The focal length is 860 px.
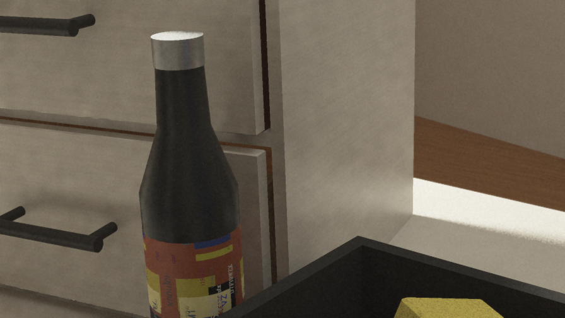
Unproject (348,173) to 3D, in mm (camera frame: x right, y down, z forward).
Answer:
(50, 11, 655)

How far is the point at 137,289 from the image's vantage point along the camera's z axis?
62.6 cm

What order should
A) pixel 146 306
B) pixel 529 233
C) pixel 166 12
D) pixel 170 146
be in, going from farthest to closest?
pixel 529 233 → pixel 146 306 → pixel 166 12 → pixel 170 146

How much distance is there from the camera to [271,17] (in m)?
0.523

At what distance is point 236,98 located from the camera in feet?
1.766

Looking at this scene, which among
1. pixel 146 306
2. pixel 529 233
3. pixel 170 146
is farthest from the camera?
pixel 529 233

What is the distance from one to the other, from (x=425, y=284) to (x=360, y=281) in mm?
51

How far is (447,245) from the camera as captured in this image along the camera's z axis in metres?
0.755

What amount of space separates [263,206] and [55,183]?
16.9 cm

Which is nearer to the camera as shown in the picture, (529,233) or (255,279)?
(255,279)

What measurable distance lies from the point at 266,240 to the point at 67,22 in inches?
7.48

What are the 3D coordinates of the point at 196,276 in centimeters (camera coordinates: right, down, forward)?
(-5.1, 6.9, 50.4)

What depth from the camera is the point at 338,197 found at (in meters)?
0.642

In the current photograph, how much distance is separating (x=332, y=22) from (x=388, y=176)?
19.3 centimetres

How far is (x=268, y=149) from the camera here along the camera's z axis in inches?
33.93

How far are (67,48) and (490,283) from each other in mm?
319

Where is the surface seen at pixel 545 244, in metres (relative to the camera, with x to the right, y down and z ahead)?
(0.230, 0.075, 0.749)

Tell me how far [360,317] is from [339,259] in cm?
5.8

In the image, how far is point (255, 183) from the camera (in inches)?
21.71

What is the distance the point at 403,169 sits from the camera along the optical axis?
0.781 m

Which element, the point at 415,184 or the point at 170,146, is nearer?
the point at 170,146

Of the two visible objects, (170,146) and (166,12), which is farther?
(166,12)

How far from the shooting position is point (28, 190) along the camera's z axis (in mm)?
644
